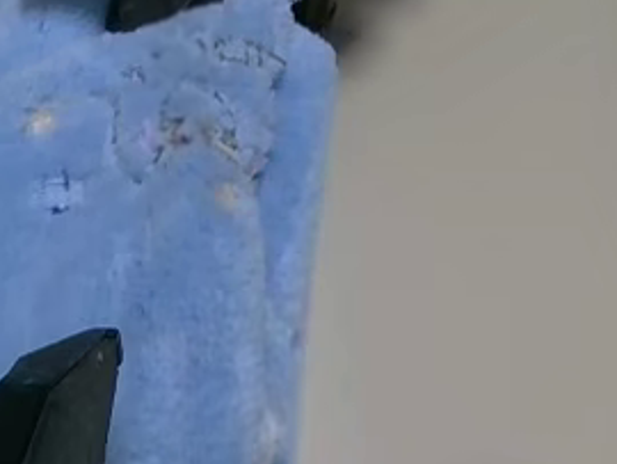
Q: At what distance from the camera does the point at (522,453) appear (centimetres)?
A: about 18.7 cm
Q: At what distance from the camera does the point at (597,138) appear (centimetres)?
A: about 25.4 cm
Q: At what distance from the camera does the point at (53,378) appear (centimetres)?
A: about 10.0 cm
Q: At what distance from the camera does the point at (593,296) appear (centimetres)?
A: about 21.5 cm
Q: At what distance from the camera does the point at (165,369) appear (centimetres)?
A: about 16.3 cm
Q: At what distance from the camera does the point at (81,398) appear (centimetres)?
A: about 10.6 cm
